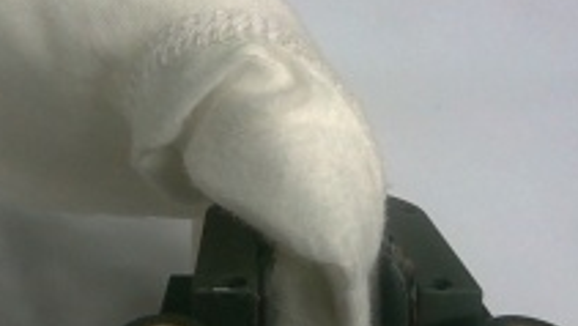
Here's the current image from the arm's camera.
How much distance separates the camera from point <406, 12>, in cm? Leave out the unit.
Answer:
41.0
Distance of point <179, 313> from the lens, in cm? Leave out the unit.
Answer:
8.3
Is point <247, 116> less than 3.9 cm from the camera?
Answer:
nope
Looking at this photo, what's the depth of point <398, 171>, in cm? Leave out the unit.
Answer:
32.4
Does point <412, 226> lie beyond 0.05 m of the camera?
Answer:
yep
